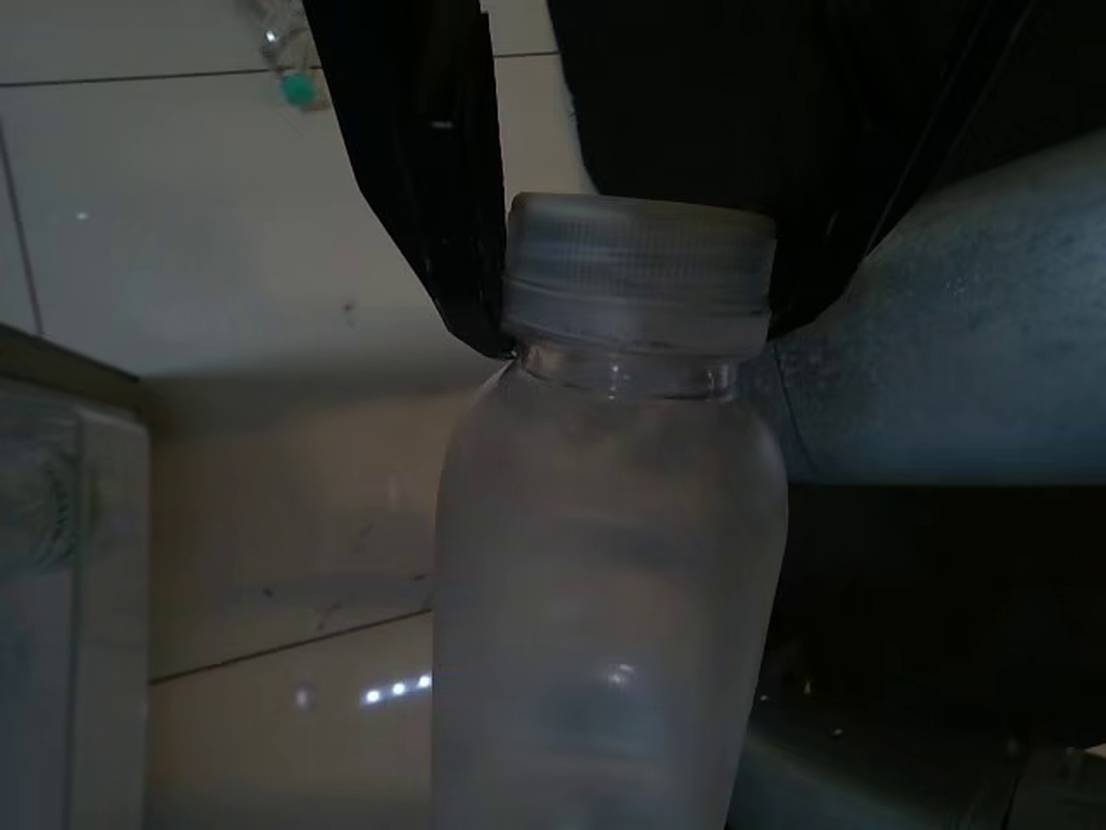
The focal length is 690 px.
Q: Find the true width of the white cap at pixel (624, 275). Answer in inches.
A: 0.7
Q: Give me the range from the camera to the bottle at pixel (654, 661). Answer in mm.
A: 106
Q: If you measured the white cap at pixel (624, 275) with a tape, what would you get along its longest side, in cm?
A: 3.3
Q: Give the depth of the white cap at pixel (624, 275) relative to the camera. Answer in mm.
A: 83
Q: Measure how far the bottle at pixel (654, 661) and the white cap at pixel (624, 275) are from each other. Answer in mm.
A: 59
